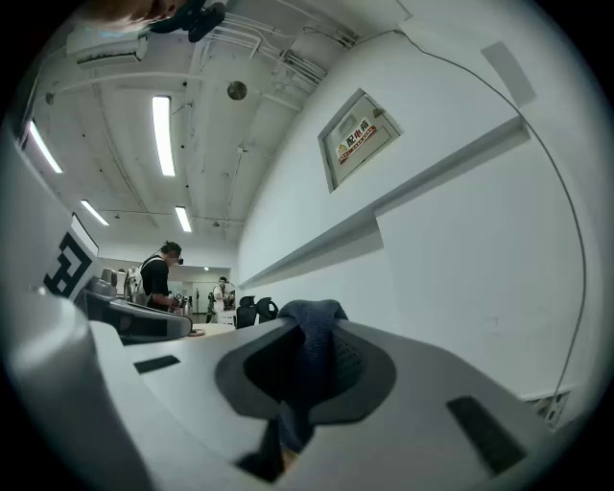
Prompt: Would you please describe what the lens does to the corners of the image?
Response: They are dark, from a fisheye lens

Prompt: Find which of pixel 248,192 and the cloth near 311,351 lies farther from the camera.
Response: pixel 248,192

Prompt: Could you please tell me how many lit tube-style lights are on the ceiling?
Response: Four lights

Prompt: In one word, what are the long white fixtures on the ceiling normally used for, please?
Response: Lighting

